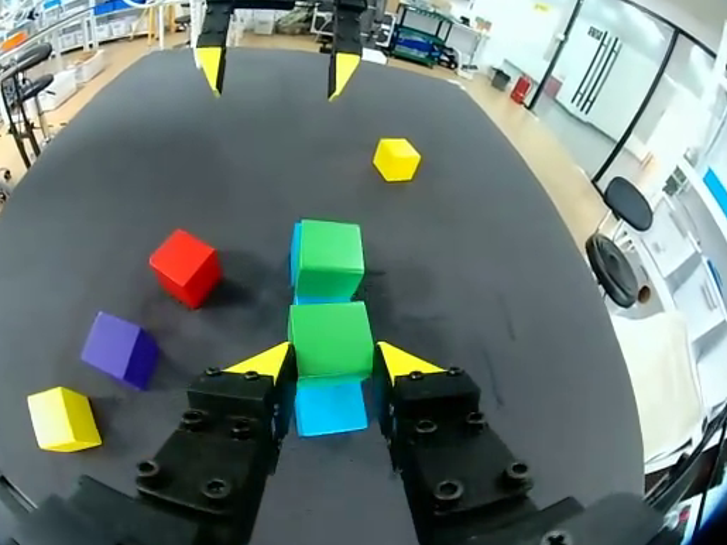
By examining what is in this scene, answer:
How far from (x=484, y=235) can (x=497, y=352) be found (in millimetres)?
118

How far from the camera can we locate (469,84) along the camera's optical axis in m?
3.293

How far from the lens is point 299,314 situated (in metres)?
0.111

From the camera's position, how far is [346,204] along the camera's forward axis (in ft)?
0.798

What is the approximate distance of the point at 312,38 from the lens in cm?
283.8

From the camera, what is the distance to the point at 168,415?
12.4 cm

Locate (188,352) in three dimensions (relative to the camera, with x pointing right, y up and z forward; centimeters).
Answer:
(-9.9, -4.9, 14.7)

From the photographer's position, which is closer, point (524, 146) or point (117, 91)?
point (117, 91)

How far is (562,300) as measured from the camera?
0.253 meters

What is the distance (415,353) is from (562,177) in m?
3.135

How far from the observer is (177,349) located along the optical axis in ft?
0.475

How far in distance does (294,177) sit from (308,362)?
0.187 m

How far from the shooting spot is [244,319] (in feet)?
0.552

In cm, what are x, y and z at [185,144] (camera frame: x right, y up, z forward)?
(-17.3, 12.1, 23.3)

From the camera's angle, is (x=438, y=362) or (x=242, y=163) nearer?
(x=438, y=362)

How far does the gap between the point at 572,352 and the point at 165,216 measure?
36.5 centimetres

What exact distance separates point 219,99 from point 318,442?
37.1 centimetres

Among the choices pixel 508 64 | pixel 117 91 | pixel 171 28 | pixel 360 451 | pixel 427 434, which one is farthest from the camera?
pixel 508 64

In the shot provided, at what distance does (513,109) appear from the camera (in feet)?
10.469

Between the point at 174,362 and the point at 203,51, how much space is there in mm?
210

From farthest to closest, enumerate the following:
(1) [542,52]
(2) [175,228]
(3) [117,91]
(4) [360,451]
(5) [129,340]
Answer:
(1) [542,52] > (3) [117,91] > (2) [175,228] > (4) [360,451] > (5) [129,340]

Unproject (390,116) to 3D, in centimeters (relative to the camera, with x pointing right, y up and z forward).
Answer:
(3.8, 20.5, 35.6)

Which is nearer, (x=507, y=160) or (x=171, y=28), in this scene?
(x=507, y=160)
